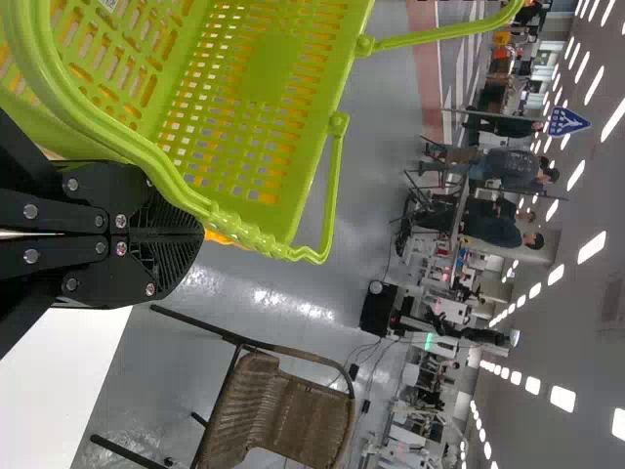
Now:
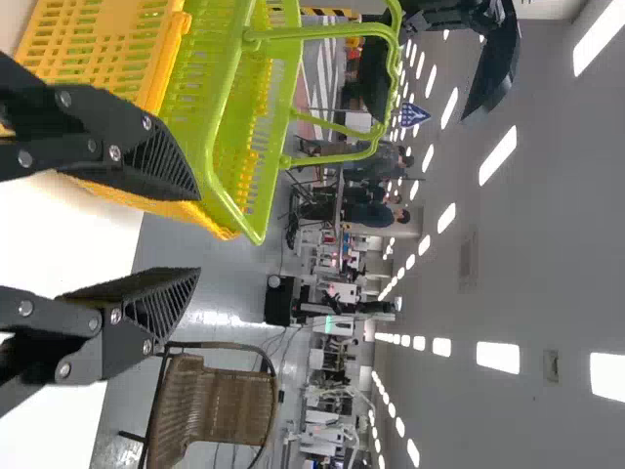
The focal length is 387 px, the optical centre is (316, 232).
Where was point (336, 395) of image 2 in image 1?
[426, 417]
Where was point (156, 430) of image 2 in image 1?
[215, 429]
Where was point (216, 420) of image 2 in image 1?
[282, 430]
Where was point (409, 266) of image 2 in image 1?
[533, 295]
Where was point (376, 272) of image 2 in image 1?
[491, 294]
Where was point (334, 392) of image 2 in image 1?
[425, 413]
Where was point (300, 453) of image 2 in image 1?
[378, 467]
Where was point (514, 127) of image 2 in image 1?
out of view
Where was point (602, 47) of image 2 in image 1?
out of view
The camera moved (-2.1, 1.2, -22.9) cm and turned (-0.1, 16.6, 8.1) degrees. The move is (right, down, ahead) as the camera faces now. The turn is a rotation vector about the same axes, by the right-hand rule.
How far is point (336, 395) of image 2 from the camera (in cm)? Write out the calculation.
Same point in image 1: (426, 417)
Lens distortion: small
With the camera's turn undone = (426, 417) rotated by (0.1, -16.6, -8.1) degrees = (335, 399)
Disparity in y = 399 − 395 = 4 px, too small to triangulate
Depth ≈ 729.2 cm
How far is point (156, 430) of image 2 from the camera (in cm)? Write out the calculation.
Same point in image 1: (215, 429)
Lens distortion: small
With the camera's turn undone = (215, 429) rotated by (0.1, -16.6, -8.1) degrees = (116, 474)
Disparity in y = 474 − 430 = 44 px
Pixels from centre = 474 − 232 = 242 px
Depth = (focal length × move down − pixels from centre × move ahead) ÷ disparity = (387 × 1.2 − 242 × (-22.9)) ÷ 44 = (464.4 − (-5541.8)) ÷ 44 = 6006.2 ÷ 44 = 136.5 cm
